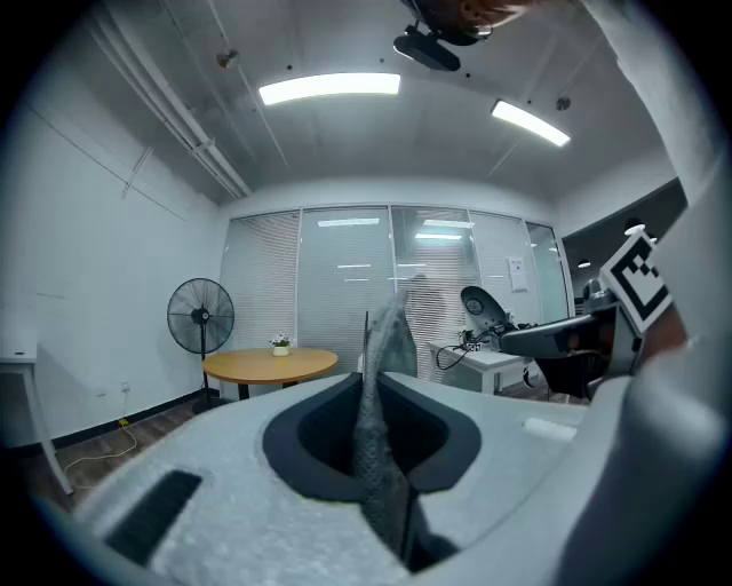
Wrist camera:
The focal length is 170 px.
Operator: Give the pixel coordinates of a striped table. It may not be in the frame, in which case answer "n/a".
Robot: n/a
